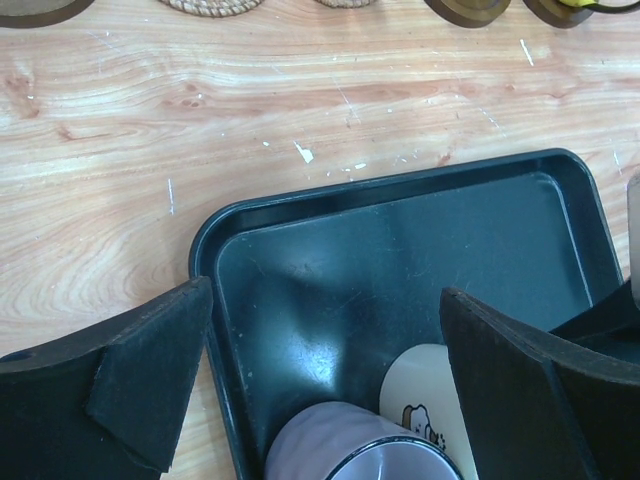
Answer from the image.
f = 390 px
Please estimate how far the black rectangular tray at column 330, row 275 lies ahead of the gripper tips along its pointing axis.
7.3cm
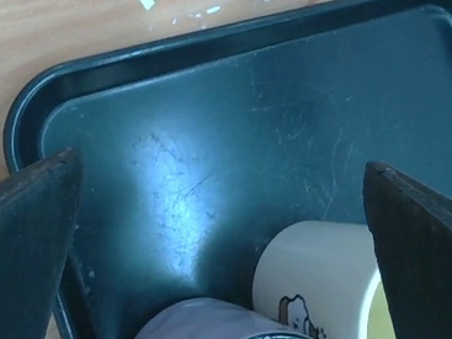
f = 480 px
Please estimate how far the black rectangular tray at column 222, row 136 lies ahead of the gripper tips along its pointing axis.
8.4cm
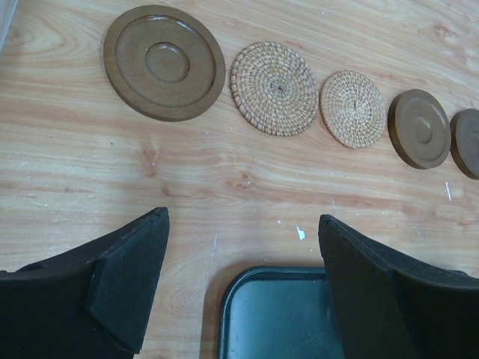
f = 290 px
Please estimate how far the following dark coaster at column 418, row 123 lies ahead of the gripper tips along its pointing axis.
23.4cm
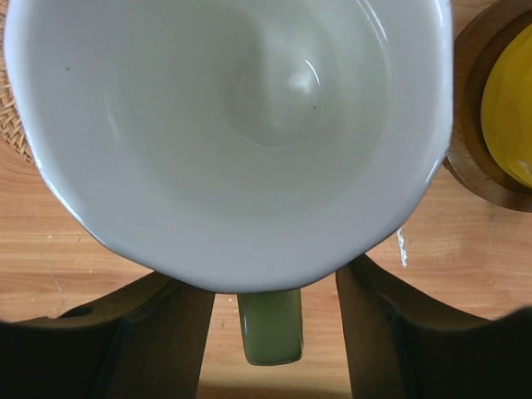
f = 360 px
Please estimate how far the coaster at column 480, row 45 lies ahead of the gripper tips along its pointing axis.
7.9cm
